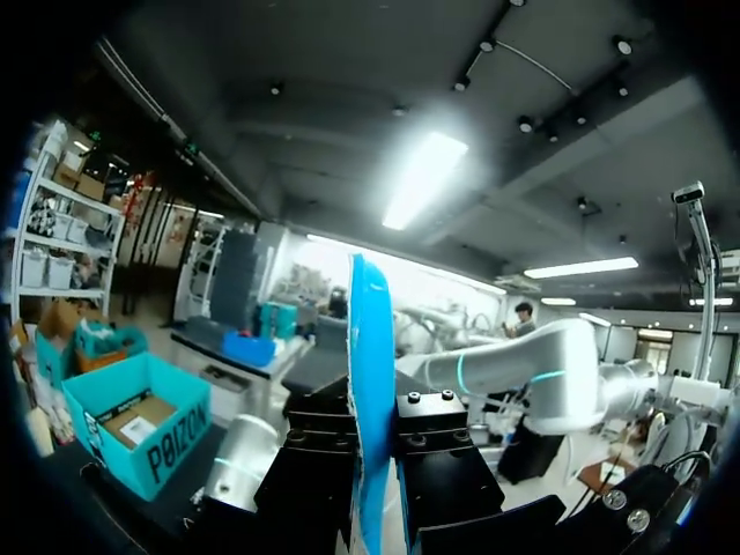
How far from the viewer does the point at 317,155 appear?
3255mm

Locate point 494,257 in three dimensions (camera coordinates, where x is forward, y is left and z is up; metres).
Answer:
(4.848, -2.536, 0.580)

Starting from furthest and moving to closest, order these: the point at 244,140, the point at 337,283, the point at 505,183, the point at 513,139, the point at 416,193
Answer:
the point at 337,283
the point at 244,140
the point at 416,193
the point at 505,183
the point at 513,139

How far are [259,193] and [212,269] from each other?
1.713 meters

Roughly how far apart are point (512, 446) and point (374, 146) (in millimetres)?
3472

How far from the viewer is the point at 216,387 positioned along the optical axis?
1300mm

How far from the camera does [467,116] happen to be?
1.818m

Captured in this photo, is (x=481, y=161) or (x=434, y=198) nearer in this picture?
(x=481, y=161)

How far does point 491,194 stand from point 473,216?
752 millimetres

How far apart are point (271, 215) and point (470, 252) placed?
14.078 feet

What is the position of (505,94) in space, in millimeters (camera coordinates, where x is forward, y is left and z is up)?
(1372, -1085, 1599)

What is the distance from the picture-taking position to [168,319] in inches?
113.76

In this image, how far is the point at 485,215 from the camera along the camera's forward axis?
3418 millimetres

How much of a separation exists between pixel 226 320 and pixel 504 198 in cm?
296.0

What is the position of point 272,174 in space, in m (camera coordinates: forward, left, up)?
(4.139, 2.053, 2.160)

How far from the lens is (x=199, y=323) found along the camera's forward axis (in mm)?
1445

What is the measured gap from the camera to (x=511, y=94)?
133.9 cm

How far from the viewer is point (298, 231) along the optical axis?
4971 mm

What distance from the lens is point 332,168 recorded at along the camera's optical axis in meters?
3.521

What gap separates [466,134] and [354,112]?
124.4 centimetres

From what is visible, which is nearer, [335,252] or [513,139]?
[513,139]

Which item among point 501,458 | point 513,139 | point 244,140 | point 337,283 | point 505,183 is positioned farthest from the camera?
point 337,283

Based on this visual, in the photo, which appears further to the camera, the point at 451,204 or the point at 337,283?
the point at 337,283
